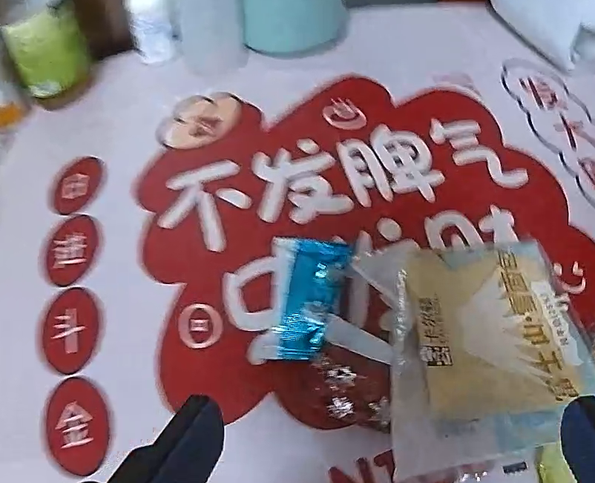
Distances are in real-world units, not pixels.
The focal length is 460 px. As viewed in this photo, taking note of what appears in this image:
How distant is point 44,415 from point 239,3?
38.1 centimetres

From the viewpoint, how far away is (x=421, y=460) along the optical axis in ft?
0.594

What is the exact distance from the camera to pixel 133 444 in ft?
0.786

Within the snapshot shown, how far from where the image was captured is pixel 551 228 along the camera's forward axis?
0.991ft

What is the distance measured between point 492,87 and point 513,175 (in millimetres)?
120

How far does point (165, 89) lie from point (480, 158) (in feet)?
0.989

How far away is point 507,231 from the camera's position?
30.3 centimetres

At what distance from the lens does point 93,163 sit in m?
0.372

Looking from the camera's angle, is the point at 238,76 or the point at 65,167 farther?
the point at 238,76

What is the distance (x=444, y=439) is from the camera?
186mm

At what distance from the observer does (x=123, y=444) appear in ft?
0.787

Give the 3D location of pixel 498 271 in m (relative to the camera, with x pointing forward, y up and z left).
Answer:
(0.251, -0.017, -0.118)

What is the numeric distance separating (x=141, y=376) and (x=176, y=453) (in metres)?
0.192

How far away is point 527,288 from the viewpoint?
0.792 feet

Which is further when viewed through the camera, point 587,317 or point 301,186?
point 301,186

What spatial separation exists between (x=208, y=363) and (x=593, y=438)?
0.224 m

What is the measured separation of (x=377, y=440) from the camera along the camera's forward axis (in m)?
0.232

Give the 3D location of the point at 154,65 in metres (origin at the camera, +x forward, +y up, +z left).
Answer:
(0.449, 0.187, 0.159)

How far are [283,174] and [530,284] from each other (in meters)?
0.194

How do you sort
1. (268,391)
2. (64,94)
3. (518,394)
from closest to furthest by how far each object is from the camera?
(518,394) < (268,391) < (64,94)

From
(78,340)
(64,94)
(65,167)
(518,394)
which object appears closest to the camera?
(518,394)

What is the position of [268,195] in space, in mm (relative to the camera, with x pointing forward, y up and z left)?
(334, 34, 22)
